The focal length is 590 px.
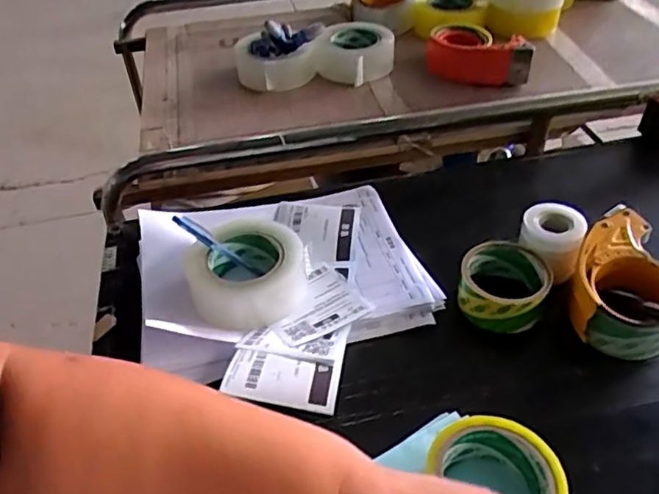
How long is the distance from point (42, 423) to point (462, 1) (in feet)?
3.329

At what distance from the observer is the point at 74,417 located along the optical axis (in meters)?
0.300

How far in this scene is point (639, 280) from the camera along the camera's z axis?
567 mm

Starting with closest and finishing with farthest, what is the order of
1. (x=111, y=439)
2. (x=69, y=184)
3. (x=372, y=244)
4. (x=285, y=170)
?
1. (x=111, y=439)
2. (x=372, y=244)
3. (x=285, y=170)
4. (x=69, y=184)

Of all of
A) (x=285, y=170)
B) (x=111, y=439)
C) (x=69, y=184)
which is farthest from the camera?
(x=69, y=184)

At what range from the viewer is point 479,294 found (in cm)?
57.8

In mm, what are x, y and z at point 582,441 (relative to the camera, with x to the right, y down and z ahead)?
(211, 162, 490)

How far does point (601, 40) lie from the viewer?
104.1 centimetres

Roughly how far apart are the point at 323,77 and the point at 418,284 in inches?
17.55

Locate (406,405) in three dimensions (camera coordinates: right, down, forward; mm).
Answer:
(69, 142, 527)

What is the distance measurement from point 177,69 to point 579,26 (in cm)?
72.2

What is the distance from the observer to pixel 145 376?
329 mm

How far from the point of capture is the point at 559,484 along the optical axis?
1.365 feet

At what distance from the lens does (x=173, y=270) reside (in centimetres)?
64.8

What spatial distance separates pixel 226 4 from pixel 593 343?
0.905 m

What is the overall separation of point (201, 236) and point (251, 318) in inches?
4.08

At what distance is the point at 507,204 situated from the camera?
70.6 centimetres

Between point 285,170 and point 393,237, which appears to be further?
point 285,170

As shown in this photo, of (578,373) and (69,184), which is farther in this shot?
(69,184)

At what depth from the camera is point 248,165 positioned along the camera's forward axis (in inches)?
29.79

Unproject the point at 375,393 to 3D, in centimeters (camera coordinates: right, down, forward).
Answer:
(4.2, 13.5, 54.3)

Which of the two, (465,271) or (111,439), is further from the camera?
(465,271)

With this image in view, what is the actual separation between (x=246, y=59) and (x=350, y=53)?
6.45 inches
